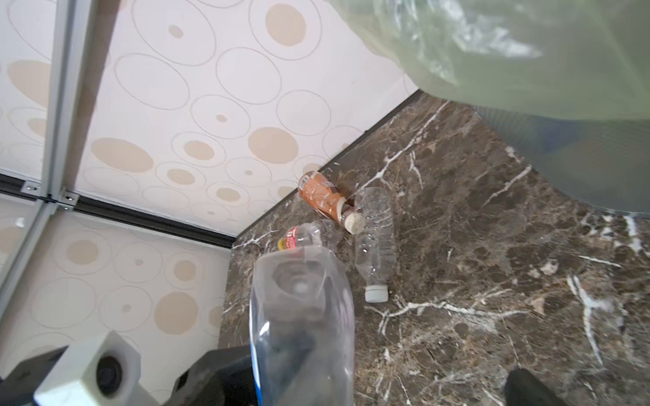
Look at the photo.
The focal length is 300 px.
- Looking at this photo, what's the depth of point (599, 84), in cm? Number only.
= 6.7
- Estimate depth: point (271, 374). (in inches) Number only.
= 5.5
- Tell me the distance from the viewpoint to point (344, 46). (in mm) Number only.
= 479
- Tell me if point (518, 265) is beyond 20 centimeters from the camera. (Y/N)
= Y.
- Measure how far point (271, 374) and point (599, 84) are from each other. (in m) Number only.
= 0.158
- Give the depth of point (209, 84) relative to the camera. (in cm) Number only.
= 54.4
